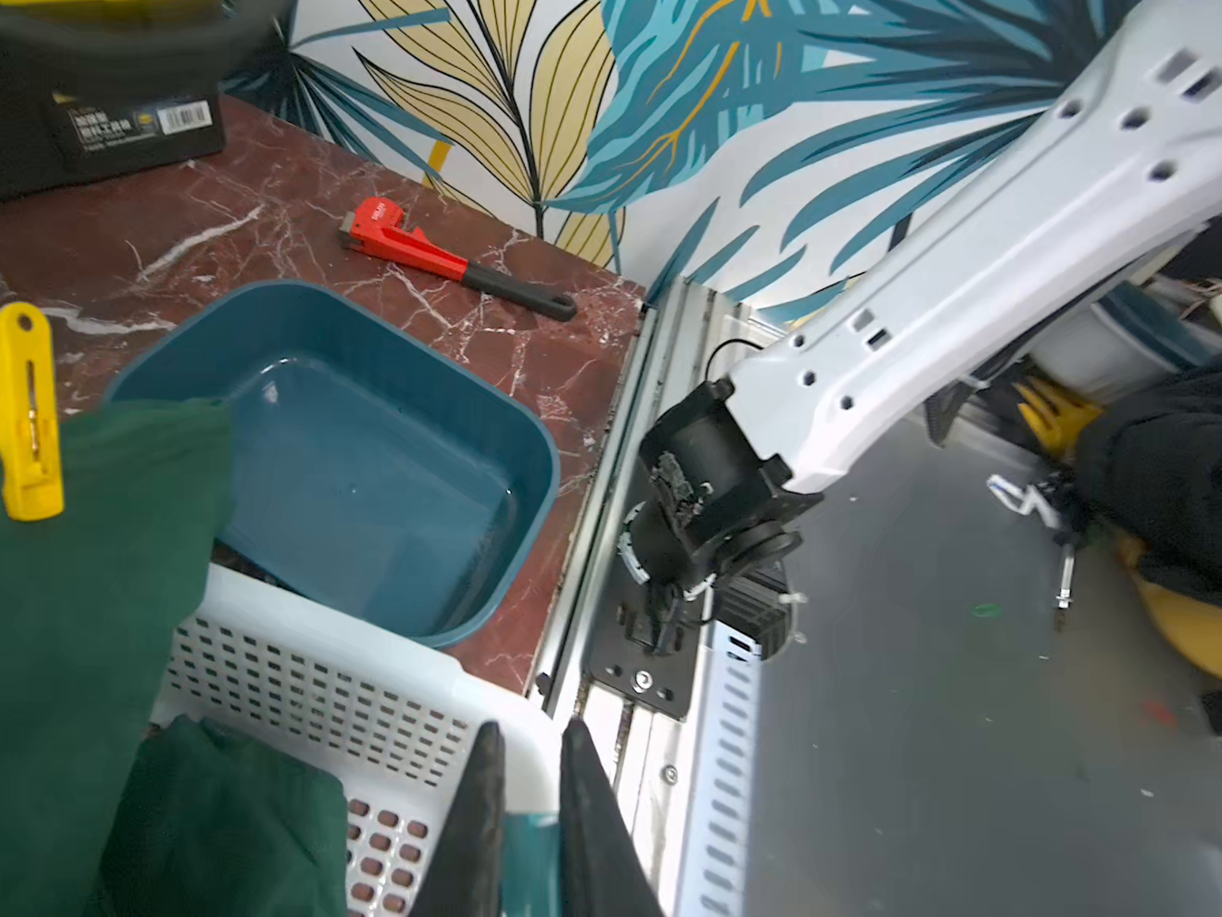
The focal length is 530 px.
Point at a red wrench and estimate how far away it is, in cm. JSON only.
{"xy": [422, 247], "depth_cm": 48.9}
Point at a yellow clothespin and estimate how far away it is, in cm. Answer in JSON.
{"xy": [7, 411], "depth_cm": 14.3}
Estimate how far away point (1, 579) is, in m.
0.14
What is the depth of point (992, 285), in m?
0.20
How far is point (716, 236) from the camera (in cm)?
54.3
